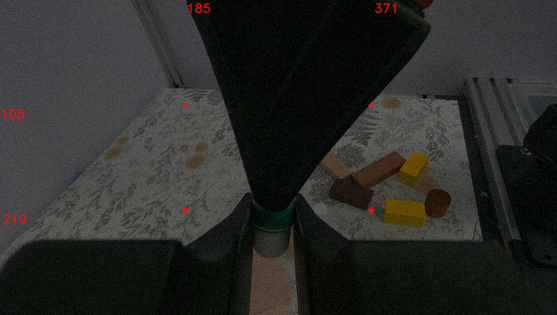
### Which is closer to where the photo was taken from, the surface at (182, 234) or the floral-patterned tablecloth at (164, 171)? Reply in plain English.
The surface at (182, 234) and the floral-patterned tablecloth at (164, 171) differ in depth, and the closer of them is the surface at (182, 234).

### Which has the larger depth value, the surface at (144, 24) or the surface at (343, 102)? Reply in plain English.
Of the surface at (144, 24) and the surface at (343, 102), the one sitting further away is the surface at (144, 24).

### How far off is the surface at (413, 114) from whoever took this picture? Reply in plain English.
From where the picture was taken, the surface at (413, 114) is about 544 mm away.

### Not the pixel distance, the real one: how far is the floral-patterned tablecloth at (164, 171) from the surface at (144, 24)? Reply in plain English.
The floral-patterned tablecloth at (164, 171) and the surface at (144, 24) are 402 mm apart.

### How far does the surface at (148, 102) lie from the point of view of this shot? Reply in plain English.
In this image, the depth of the surface at (148, 102) is roughly 736 mm.

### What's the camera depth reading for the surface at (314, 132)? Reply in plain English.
The distance between the lens and the surface at (314, 132) is 94 mm.

